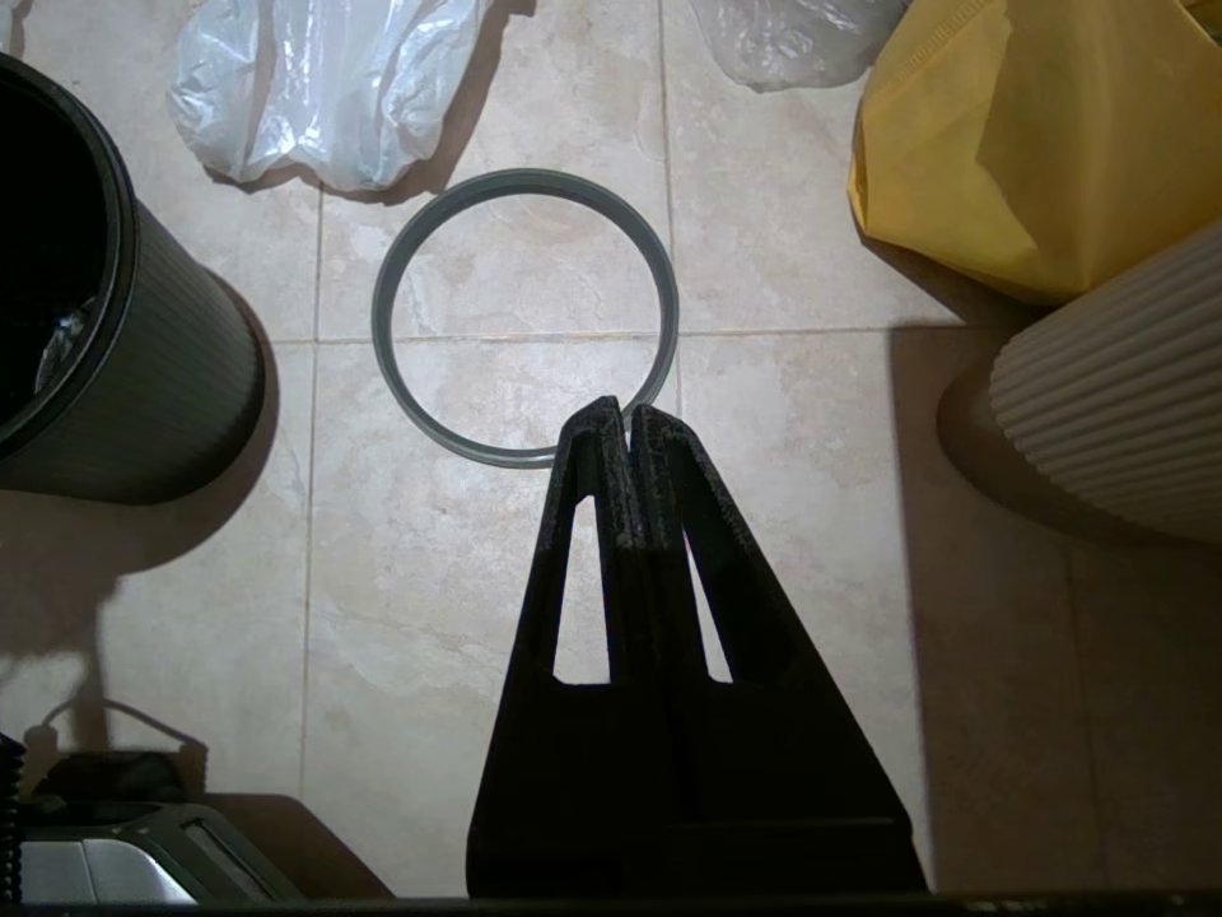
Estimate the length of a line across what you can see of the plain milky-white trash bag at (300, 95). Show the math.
True size ≈ 23.2 cm
Opposite edges: (168, 95), (453, 95)
Apparent size = 453 - 168 = 285 px
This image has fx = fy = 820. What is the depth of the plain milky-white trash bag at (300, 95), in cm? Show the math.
Distance from the camera = focal length × true size / apparent size = 820 × 23.2 / 285 = 66.8 cm
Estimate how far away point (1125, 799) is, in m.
0.621
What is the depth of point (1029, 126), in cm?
53.2
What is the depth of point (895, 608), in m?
0.650
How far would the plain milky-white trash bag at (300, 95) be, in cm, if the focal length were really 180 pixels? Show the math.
Distance from the camera = focal length × true size / apparent size = 180 × 23.2 / 285 = 14.7 cm
